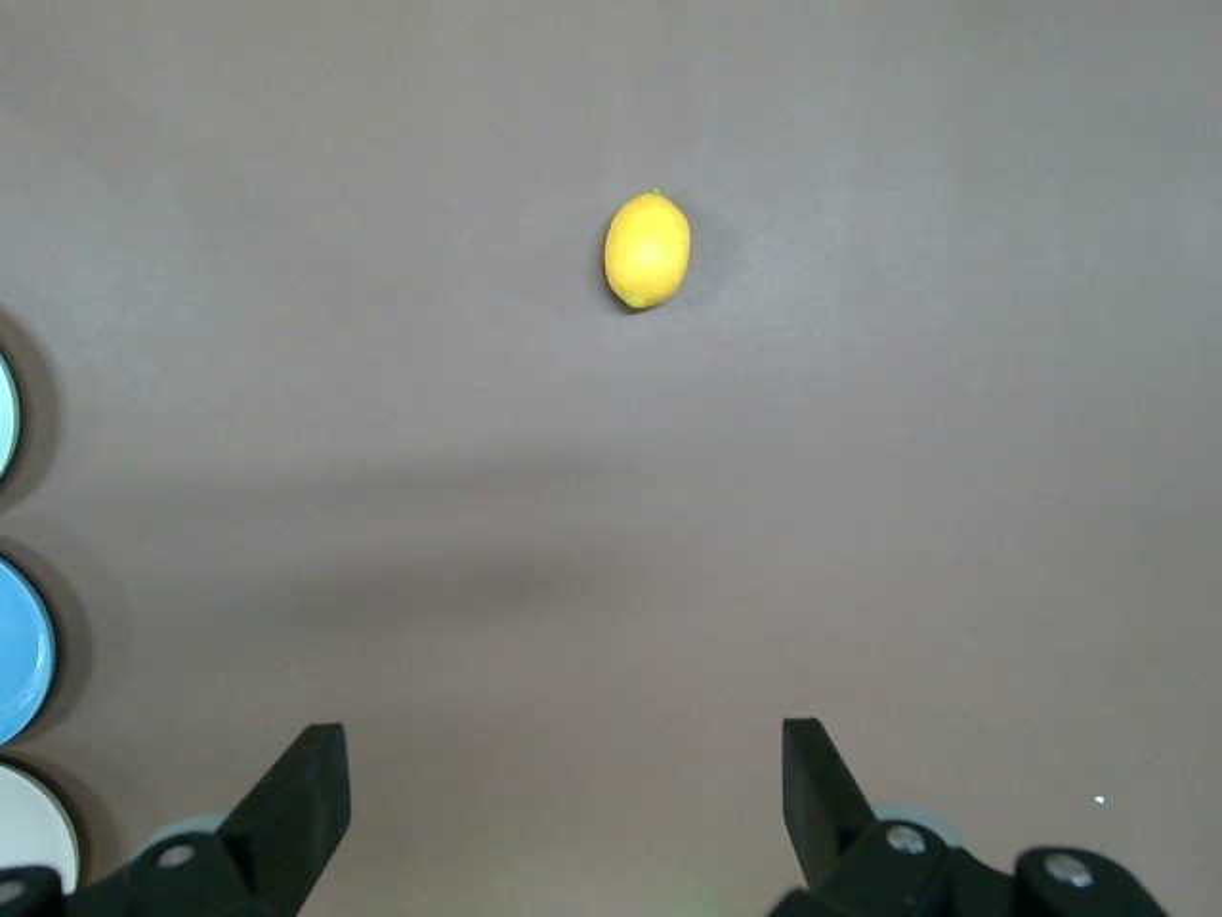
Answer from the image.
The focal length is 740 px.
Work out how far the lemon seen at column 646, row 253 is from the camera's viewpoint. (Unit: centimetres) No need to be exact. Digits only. 53
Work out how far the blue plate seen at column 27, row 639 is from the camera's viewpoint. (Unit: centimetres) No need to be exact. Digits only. 62
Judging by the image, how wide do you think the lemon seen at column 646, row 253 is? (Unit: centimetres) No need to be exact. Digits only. 6
